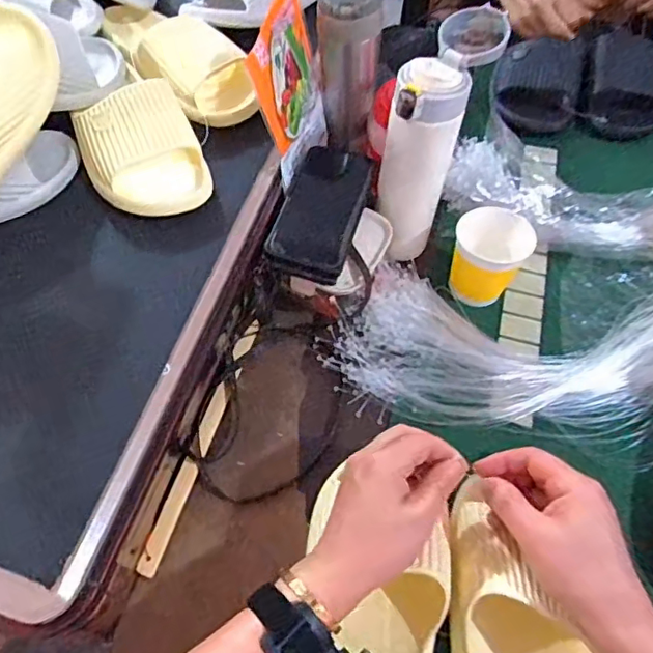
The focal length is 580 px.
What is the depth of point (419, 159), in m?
0.524
